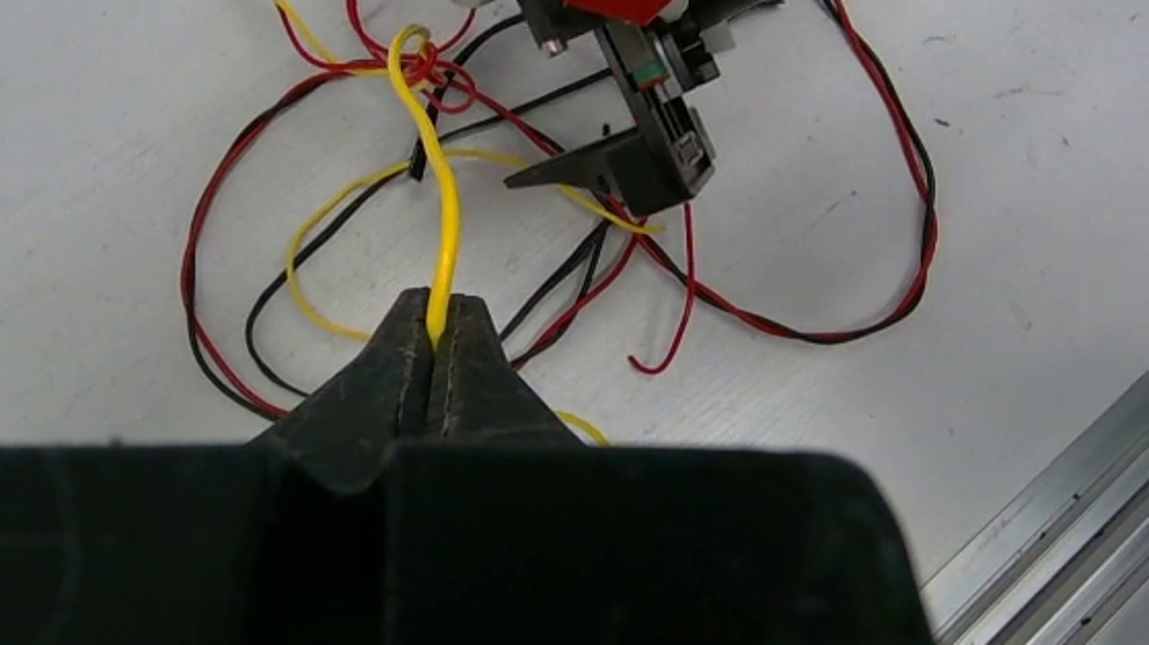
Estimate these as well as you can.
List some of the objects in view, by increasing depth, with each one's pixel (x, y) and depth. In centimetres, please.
black wire: [588, 251], 39.2 cm
red wire: [243, 144], 39.8 cm

